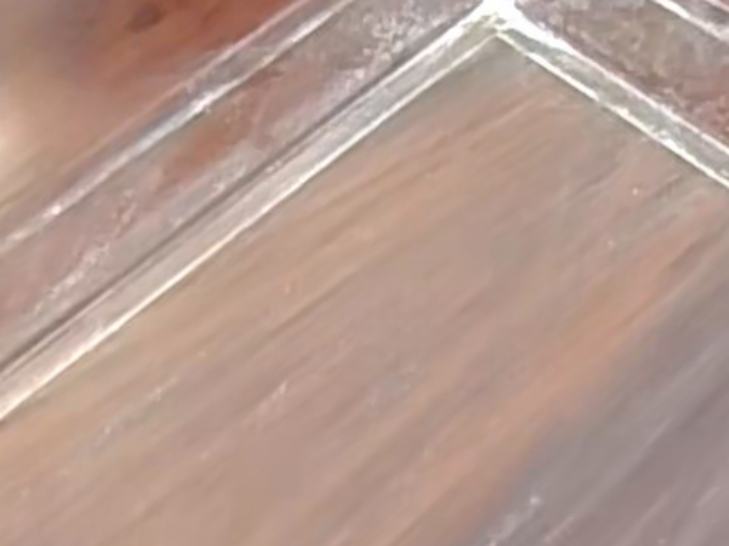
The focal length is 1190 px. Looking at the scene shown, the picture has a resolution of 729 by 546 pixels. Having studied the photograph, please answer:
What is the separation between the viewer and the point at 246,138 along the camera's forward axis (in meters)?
0.66

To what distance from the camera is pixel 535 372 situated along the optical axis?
0.56 meters

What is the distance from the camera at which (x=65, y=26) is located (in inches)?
27.92

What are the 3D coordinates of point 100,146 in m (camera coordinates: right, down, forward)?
(-0.144, -0.070, 0.662)

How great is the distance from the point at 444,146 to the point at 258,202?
0.343 ft

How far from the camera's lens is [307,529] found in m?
0.53

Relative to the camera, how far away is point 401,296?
59.0 cm

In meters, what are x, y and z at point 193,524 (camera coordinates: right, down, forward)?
(-0.074, 0.111, 0.534)

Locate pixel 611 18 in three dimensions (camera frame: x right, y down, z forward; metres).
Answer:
(0.144, -0.148, 0.679)

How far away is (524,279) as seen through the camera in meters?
0.59

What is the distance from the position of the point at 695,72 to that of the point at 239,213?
0.26 meters

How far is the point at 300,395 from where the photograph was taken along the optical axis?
56.6cm

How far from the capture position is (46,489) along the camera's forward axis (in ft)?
1.81

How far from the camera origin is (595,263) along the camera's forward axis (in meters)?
0.58
